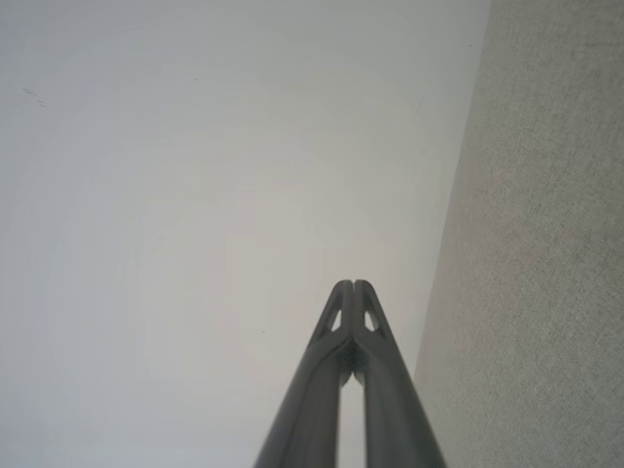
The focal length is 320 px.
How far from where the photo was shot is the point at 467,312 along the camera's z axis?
30.3cm

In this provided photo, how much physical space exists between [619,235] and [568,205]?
1.53 inches

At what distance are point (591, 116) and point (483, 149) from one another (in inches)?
5.50

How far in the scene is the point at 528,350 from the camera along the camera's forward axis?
0.645 ft

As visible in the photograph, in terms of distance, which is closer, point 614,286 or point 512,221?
point 614,286

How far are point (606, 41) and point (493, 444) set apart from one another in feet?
0.936

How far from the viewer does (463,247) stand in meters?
0.320

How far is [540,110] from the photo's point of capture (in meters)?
0.203

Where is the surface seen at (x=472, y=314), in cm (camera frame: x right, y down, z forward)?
(15.4, 7.7, 28.9)

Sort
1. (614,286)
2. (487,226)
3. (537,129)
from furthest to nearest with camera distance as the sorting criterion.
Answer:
(487,226)
(537,129)
(614,286)

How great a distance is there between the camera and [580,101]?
165 mm

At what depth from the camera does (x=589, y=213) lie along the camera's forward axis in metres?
0.153

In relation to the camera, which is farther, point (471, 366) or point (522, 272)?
point (471, 366)

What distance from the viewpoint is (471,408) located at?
27.9cm

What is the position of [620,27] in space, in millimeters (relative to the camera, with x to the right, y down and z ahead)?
(149, -101, 140)

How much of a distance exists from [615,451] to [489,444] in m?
0.135

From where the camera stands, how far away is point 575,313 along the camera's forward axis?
15.8 cm

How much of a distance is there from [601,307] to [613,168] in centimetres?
6.9

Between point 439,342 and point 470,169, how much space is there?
21.8 centimetres

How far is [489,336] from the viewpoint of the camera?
9.86 inches

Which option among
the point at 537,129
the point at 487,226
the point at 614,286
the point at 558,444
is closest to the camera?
the point at 614,286

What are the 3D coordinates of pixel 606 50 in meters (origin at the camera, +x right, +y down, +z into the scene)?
(0.149, -0.095, 0.149)
